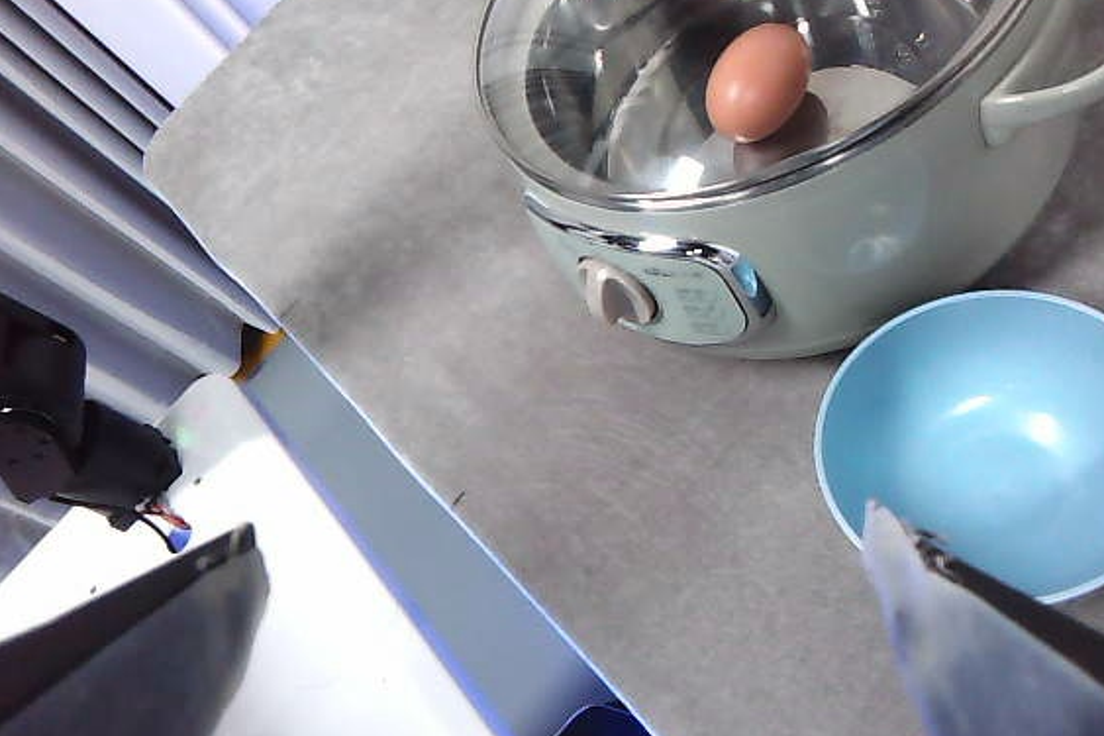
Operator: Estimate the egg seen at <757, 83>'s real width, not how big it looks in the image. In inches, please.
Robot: roughly 1.7 inches
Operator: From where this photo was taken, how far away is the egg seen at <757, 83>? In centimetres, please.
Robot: roughly 39.6 centimetres
